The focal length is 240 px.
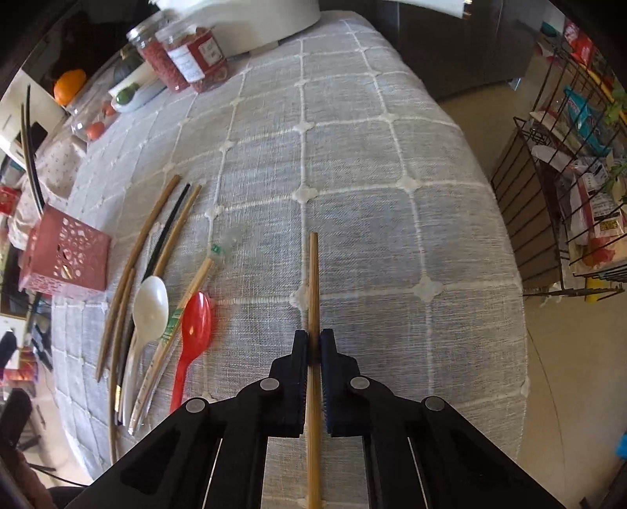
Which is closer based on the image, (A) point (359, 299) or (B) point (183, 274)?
(A) point (359, 299)

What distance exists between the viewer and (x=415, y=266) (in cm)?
13.1

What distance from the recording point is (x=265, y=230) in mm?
157

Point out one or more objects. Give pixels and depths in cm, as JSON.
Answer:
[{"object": "single wooden chopstick", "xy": [314, 274], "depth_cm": 13.3}, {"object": "grey checked tablecloth", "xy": [353, 156], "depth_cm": 15.6}]

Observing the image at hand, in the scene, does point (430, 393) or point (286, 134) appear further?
point (286, 134)

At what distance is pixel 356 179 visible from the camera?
15.1 cm

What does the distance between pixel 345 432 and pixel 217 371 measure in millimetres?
108

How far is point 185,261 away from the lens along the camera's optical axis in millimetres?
166

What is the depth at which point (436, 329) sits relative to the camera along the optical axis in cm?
12.0

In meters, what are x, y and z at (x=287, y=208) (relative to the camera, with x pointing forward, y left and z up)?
(0.157, 0.019, 0.045)

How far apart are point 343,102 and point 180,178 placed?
0.534 ft

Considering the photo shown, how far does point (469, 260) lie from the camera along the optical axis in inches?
4.87

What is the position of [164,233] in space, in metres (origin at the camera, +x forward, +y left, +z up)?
(0.174, 0.127, 0.035)

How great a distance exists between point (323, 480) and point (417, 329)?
4.38 inches

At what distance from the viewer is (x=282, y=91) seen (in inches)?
7.39

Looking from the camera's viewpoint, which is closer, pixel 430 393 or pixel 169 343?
pixel 430 393

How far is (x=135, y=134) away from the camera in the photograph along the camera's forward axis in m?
0.235

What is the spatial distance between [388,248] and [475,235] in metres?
0.059
